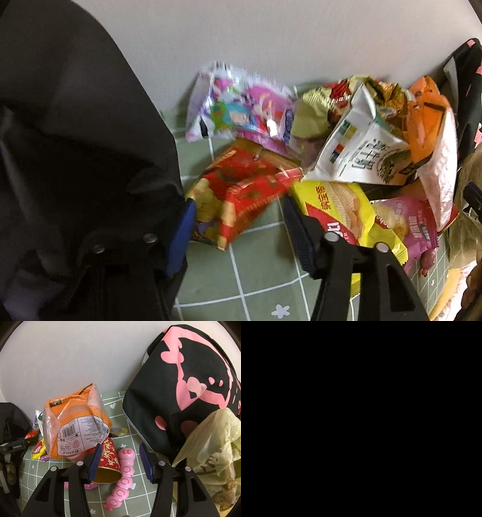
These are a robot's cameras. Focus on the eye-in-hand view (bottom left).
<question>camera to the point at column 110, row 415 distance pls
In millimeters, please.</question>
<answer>I'd say 207 millimeters.</answer>
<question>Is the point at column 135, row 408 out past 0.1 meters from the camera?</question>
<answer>Yes.</answer>
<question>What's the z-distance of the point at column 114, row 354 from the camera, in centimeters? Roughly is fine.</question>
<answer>Close to 18 centimeters.</answer>
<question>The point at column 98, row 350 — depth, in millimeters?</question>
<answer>Close to 167 millimeters.</answer>
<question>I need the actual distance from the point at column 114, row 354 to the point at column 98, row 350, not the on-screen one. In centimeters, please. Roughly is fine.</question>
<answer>About 4 centimeters, straight-line.</answer>
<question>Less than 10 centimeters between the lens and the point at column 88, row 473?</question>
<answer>Yes.</answer>
